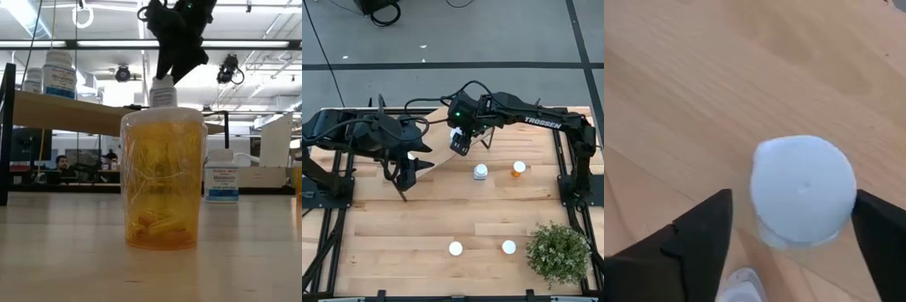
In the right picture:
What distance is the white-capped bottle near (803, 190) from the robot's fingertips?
0.5 in
